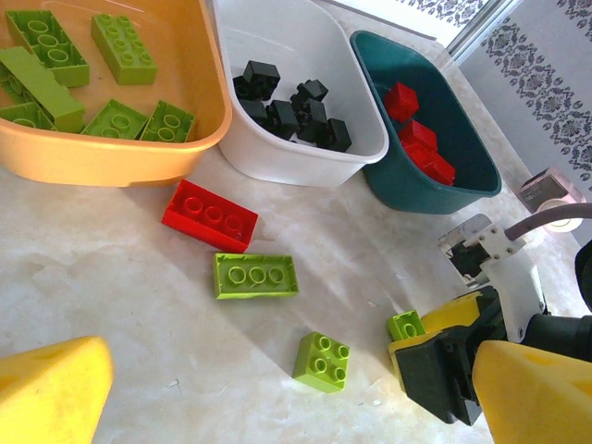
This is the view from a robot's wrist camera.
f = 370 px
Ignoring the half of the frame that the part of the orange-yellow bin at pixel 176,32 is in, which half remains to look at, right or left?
Right.
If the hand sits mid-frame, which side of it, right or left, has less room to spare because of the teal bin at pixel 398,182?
Right.
